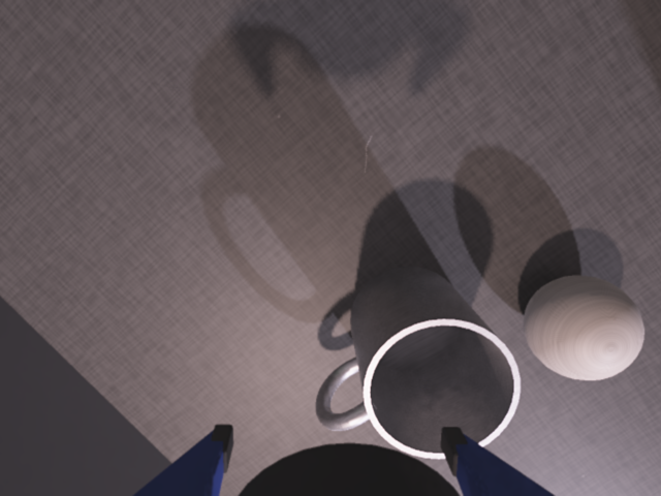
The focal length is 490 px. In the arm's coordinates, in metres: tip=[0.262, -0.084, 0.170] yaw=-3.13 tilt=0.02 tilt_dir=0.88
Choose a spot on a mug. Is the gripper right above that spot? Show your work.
Mug: at (422, 365)
Spot straight below the gripper: (324, 276)
Error right in the image ≈ 0.073 m
Error up in the image ≈ -0.067 m
Image right, in the arm's axes = (cos(yaw), sin(yaw)) = (cos(-3.13), sin(-3.13)) = (-1.000, -0.012)
Image up, in the arm's axes = (-sin(yaw), cos(yaw)) = (0.012, -1.000)
Move = error right * image right + error up * image up = 0.073 * (-1.000, -0.012) + (-0.067) * (0.012, -1.000) = (-0.074, 0.066) m
New position = tip + move = (0.262, -0.084) + (-0.074, 0.066) = (0.188, -0.018) m
Length of the move = sqrt((-0.074)^2 + 0.066^2) = 0.099 m
Lined up (within 0.02 m)? 0.099 >= 0.02, so no
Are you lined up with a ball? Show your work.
Ball: at (584, 328)
Spot straight below the gripper: (324, 276)
Error right in the image ≈ 0.151 m
Error up in the image ≈ -0.013 m
Image right, in the arm's axes = (cos(yaw), sin(yaw)) = (cos(-3.13), sin(-3.13)) = (-1.000, -0.012)
Image up, in the arm's axes = (-sin(yaw), cos(yaw)) = (0.012, -1.000)
Move = error right * image right + error up * image up = 0.151 * (-1.000, -0.012) + (-0.013) * (0.012, -1.000) = (-0.151, 0.011) m
New position = tip + move = (0.262, -0.084) + (-0.151, 0.011) = (0.111, -0.073) m
Length of the move = sqrt((-0.151)^2 + 0.011^2) = 0.151 m
Lined up (within 0.02 m)? 0.151 >= 0.02, so no
